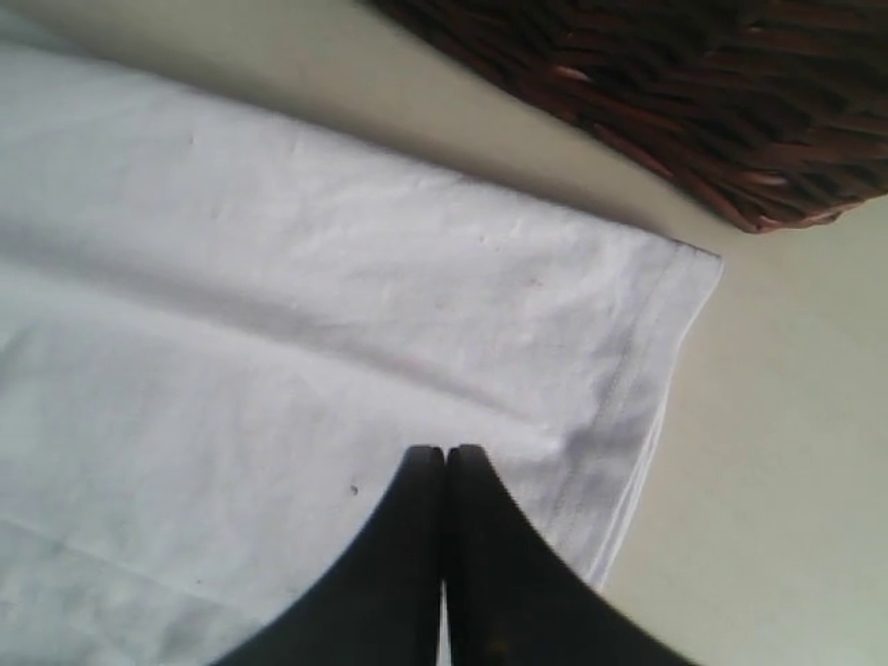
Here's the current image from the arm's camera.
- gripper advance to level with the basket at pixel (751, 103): 116 millimeters
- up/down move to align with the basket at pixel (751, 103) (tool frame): 56 millimeters up
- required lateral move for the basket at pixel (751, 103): Right
